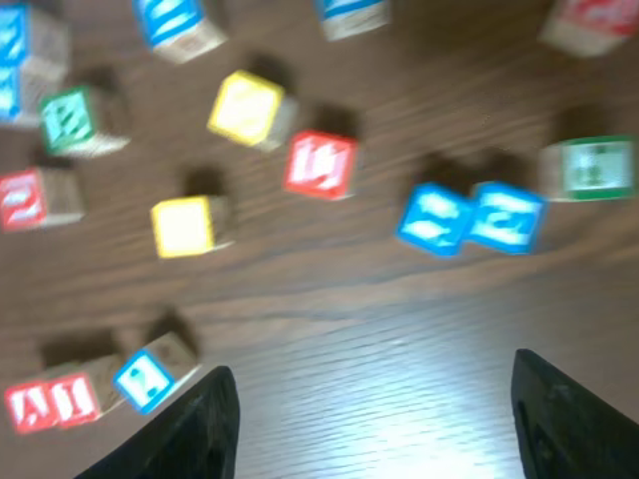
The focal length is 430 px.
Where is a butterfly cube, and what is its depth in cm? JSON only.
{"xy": [181, 33], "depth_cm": 23.0}
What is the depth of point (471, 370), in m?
0.26
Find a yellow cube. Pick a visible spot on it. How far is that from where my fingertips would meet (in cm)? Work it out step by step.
Where the fingertips would meet: pixel (361, 396), depth ≈ 9.5 cm
Yellow cube: pixel (189, 218), depth ≈ 23.9 cm
Ahead = object depth - fingertip depth = 23.9 - 9.5 = 14.4 cm
Right of the fingertips ≈ -9.5 cm
Down from the fingertips ≈ -4.5 cm
Straight-line distance = √(ahead² + right² + down²) = √(14.4² + (-9.5)² + (-4.5)²) = 17.8 cm
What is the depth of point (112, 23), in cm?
26.6
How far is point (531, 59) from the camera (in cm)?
23.6
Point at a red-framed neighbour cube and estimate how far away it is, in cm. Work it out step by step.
Location: (322, 155)
Edges: (315, 197), (328, 133)
Size in pixels = √((328 - 315)² + (197 - 133)²) = 65 px
Physical size ≈ 3.4 cm
Distance = focal length × physical size / size in pixels = 430 × 3.4 / 65 = 22.5 cm
